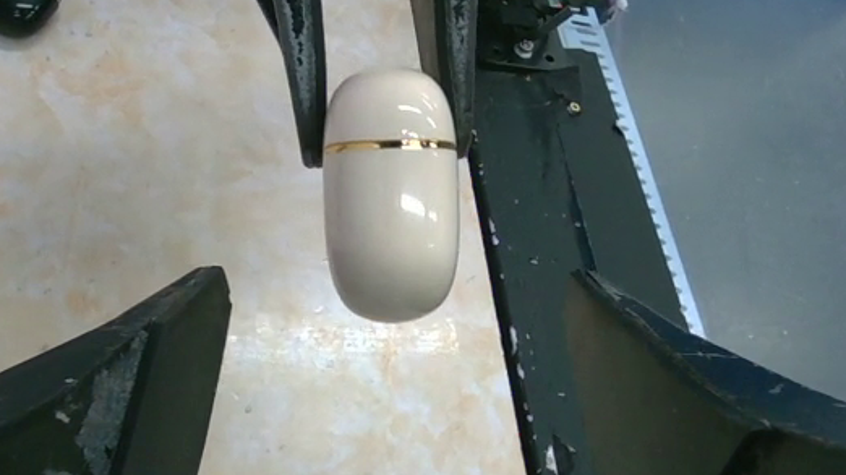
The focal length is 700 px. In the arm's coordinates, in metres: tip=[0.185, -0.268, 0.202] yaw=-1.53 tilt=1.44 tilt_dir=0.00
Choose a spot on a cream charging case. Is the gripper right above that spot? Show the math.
Cream charging case: pixel (391, 190)
Going straight down, the gripper lands at: (390, 290)
Offset right in the picture ≈ -0.012 m
Offset up in the picture ≈ -0.006 m (measured parallel to the ground, though from here the point appears above the landing spot)
Picture right, in the arm's axes = (cos(yaw), sin(yaw)) = (cos(-1.53), sin(-1.53)) = (0.041, -0.999)
Picture up, in the arm's axes = (-sin(yaw), cos(yaw)) = (0.999, 0.041)
Move = offset right × picture right + offset up × picture up = -0.012 × (0.041, -0.999) + (-0.006) × (0.999, 0.041) = (-0.006, 0.012) m
Target = tip + move = (0.185, -0.268) + (-0.006, 0.012) = (0.179, -0.256) m
Length of the move = √((-0.006)² + 0.012²) = 0.013 m
Lined up (within 0.02 m)? 0.013 < 0.02, so yes
